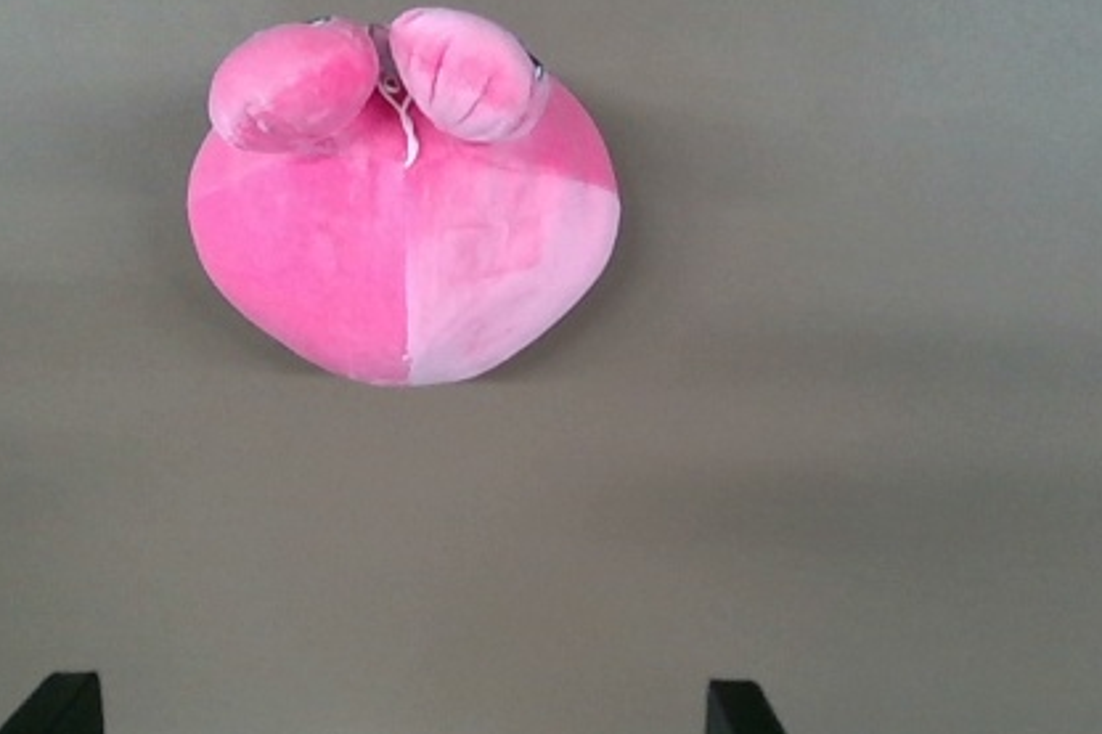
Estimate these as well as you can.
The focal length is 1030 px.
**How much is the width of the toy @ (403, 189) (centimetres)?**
I'd estimate 17.8 cm.

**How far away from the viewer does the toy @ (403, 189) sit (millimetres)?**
About 367 mm from the camera.

